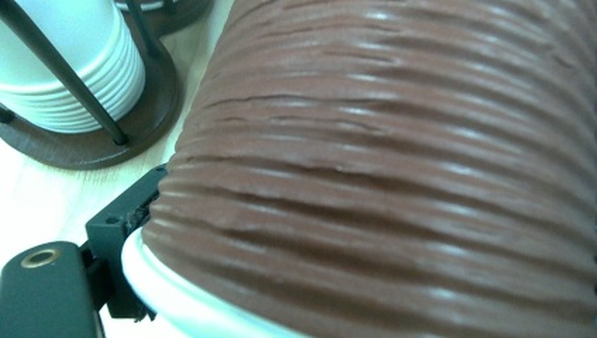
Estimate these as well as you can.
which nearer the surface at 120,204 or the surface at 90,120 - The surface at 120,204
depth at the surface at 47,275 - 51 millimetres
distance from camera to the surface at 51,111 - 154 millimetres
